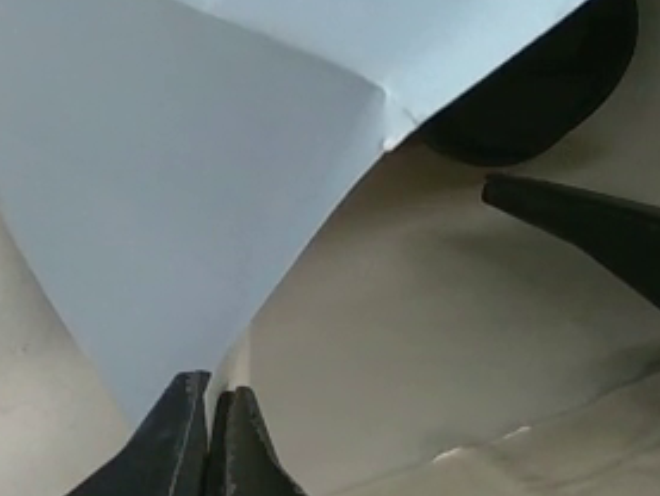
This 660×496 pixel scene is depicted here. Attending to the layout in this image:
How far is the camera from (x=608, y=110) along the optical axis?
1.009ft

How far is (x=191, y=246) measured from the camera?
14.5 cm

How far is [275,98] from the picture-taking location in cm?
12.4

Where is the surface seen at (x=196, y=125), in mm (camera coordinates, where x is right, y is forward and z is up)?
(-20, 141, 18)

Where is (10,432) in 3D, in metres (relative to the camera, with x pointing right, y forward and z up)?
(-0.120, 0.339, -0.069)

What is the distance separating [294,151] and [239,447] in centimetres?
3.8

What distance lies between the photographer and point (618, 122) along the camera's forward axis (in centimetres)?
30.3

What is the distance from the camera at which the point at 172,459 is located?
10.4 centimetres

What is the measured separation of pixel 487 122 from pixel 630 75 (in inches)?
1.77

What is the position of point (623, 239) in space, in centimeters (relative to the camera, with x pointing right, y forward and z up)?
(6.8, 22.8, 0.2)

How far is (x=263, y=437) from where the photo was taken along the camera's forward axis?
11.5 cm

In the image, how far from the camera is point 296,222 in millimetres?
122

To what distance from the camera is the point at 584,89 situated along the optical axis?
304 millimetres

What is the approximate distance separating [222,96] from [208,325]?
0.034 m

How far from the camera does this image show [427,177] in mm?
341
